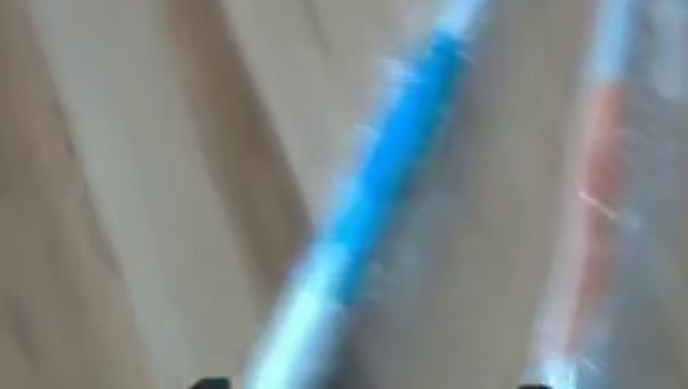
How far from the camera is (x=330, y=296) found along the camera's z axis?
0.528 ft

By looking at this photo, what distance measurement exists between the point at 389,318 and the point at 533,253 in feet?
0.104

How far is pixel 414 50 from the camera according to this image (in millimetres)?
180

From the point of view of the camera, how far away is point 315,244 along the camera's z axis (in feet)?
0.555

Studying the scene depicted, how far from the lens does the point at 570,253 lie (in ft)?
0.531

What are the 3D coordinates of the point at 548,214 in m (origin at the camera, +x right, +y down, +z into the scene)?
(0.041, 0.004, 0.165)

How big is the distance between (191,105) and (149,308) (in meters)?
0.047

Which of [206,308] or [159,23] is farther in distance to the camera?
[159,23]

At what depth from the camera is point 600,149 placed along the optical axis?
0.550ft

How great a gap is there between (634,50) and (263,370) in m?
0.101

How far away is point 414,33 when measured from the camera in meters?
0.181

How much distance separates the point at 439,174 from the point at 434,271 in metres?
0.021

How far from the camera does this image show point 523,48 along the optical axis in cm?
17.7

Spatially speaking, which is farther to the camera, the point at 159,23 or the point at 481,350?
the point at 159,23

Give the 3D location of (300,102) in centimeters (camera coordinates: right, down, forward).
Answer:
(-1.0, -2.0, 18.0)

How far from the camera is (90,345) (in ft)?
0.556

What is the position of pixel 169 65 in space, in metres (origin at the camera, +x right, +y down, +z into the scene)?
(-0.040, -0.029, 0.187)

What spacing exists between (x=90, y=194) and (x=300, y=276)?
53mm

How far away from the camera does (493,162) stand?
6.69 inches
